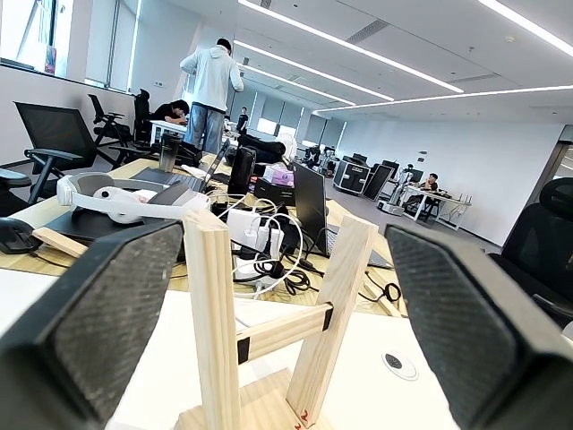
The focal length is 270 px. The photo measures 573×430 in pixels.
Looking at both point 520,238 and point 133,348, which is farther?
point 520,238

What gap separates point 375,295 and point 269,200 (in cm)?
74.4

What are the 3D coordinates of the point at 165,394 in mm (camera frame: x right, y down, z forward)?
(-128, 186, 292)

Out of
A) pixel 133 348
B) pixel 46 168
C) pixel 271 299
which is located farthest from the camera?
pixel 46 168

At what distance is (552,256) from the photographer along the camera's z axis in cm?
115.9

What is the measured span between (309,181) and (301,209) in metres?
0.172

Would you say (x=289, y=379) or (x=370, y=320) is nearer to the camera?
(x=289, y=379)

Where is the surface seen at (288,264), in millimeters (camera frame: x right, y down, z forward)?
(10, 110, 691)

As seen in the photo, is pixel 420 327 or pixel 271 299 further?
pixel 271 299

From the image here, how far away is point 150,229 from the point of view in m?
0.081

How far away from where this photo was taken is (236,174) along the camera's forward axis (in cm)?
116.8

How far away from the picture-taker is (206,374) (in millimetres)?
164

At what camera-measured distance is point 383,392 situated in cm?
38.1

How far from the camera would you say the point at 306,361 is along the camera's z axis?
0.288 metres

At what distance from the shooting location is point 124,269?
0.215ft

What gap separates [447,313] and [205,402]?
0.170 metres

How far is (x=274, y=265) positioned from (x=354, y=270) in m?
0.305

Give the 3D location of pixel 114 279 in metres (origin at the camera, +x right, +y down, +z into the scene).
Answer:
(-0.039, 0.013, 0.062)

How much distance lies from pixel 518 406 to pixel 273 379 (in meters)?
0.321

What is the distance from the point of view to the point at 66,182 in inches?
20.74

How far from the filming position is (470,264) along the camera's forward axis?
0.061 metres

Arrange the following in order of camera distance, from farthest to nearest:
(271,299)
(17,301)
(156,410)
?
(271,299) > (17,301) > (156,410)

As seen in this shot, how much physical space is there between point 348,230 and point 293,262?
0.444m
